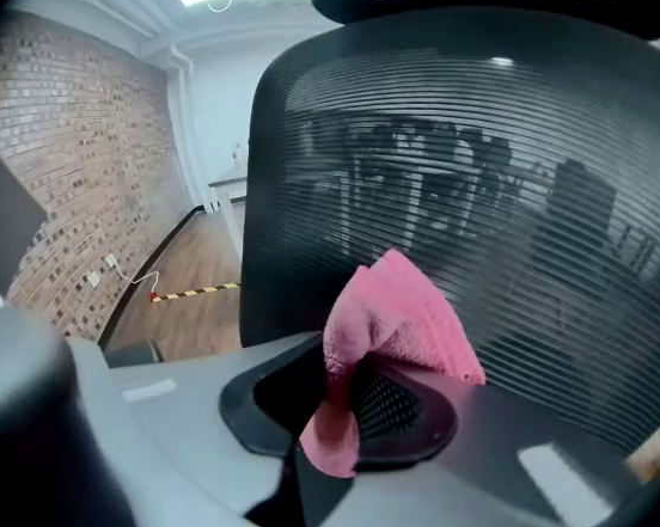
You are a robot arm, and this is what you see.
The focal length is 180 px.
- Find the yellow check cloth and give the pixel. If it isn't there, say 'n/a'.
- n/a
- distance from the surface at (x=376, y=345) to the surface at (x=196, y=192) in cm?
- It's about 331.3 centimeters.
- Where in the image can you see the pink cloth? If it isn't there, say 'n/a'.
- (x=395, y=318)
